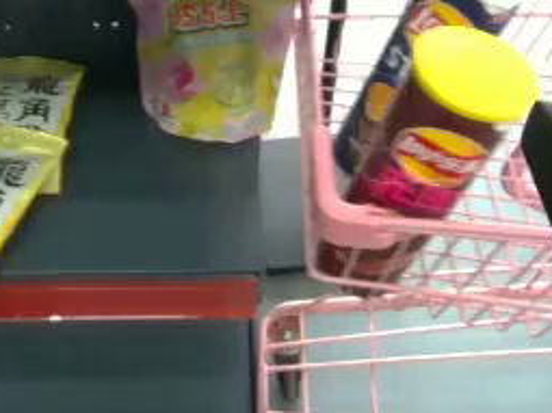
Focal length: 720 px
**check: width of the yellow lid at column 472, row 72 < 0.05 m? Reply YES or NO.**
NO

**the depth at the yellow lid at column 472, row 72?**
The depth is 38.0 cm.

